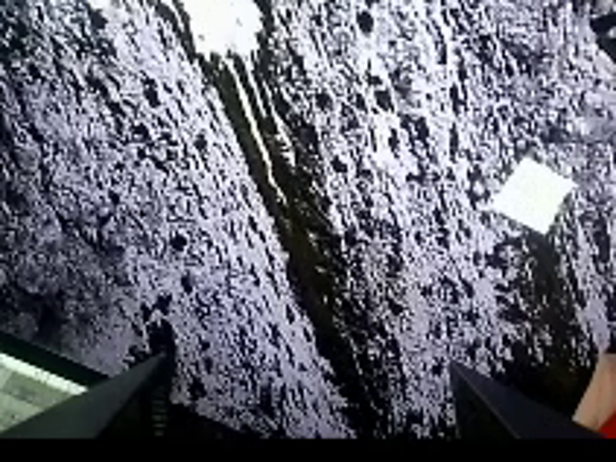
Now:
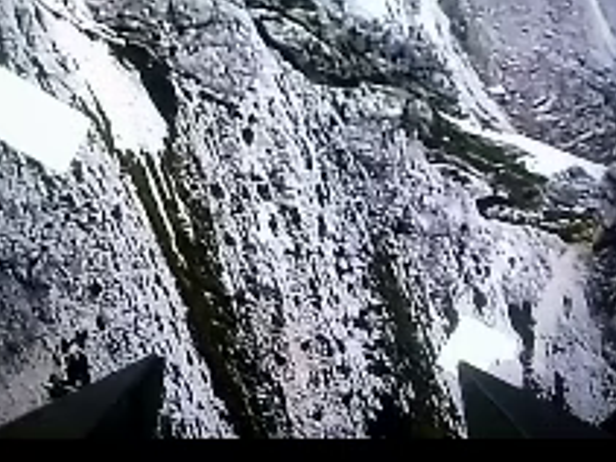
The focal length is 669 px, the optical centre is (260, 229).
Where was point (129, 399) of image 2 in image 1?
on the gripper
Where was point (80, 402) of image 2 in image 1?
on the gripper
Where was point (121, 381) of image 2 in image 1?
on the gripper
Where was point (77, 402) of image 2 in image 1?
on the gripper
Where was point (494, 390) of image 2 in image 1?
on the gripper
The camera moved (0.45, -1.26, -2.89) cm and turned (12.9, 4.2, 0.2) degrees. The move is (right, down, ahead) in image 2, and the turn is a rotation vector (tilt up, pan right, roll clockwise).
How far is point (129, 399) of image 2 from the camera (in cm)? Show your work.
Match in image 1: it moves with the camera, so can't triangulate
Estimated depth ≈ 13.5 cm
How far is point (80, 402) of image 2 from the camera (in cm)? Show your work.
Match in image 1: it moves with the camera, so can't triangulate
Estimated depth ≈ 12.5 cm
